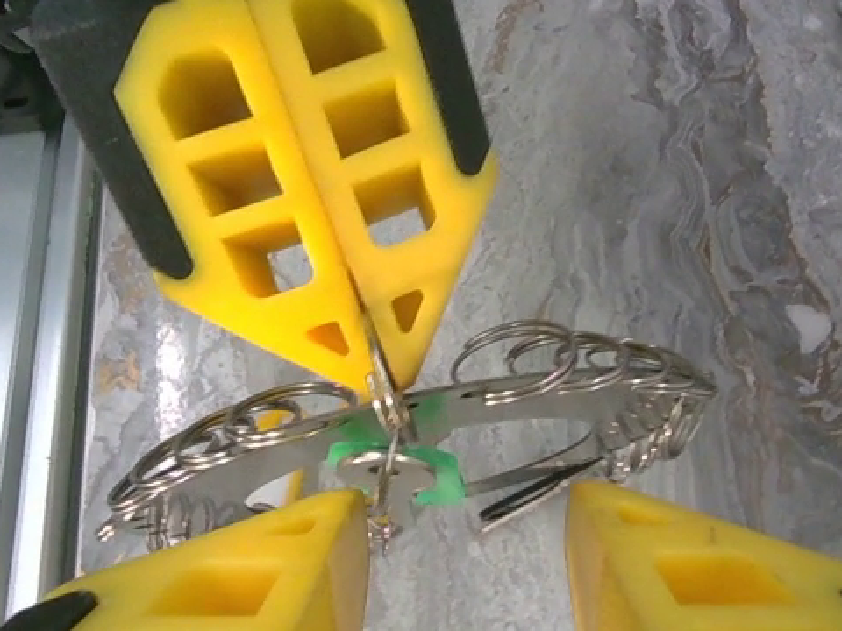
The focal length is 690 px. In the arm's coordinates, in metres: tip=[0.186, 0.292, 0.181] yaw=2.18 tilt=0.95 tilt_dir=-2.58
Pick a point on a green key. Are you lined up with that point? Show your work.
Green key: pixel (442, 481)
Going straight down, the gripper lands at: (439, 593)
Offset right in the image: about -0.003 m
Offset up in the image: about 0.009 m
Image right, in the arm's axes = (cos(yaw), sin(yaw)) = (cos(2.18), sin(2.18)) = (-0.572, 0.820)
Image up, in the arm's axes = (-sin(yaw), cos(yaw)) = (-0.820, -0.572)
Move = offset right * image right + offset up * image up = -0.003 * (-0.572, 0.820) + 0.009 * (-0.820, -0.572) = (-0.006, -0.008) m
New position = tip + move = (0.186, 0.292) + (-0.006, -0.008) = (0.180, 0.284) m
Distance to move = sqrt((-0.006)^2 + (-0.008)^2) = 0.010 m
Lined up (within 0.02 m)? 0.010 < 0.02, so yes
